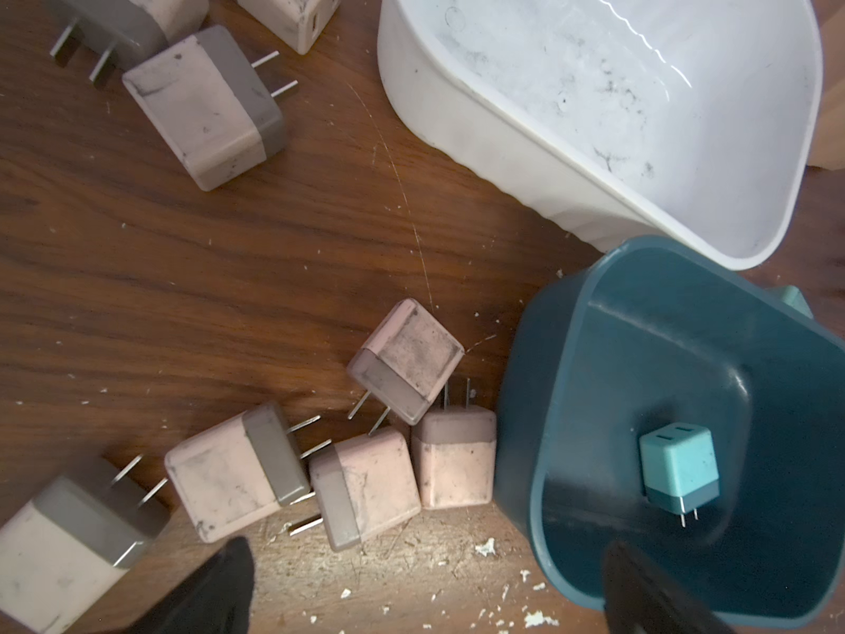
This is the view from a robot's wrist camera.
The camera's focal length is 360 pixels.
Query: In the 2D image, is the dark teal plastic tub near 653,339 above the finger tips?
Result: yes
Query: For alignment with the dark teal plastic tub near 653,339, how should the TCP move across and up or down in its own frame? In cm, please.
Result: right 16.2 centimetres and down 2.7 centimetres
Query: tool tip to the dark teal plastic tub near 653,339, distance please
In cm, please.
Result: ~22.8 centimetres
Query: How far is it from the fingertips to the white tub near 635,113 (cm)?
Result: ~27.9 centimetres
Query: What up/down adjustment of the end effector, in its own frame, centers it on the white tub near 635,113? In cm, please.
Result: up 10.5 centimetres
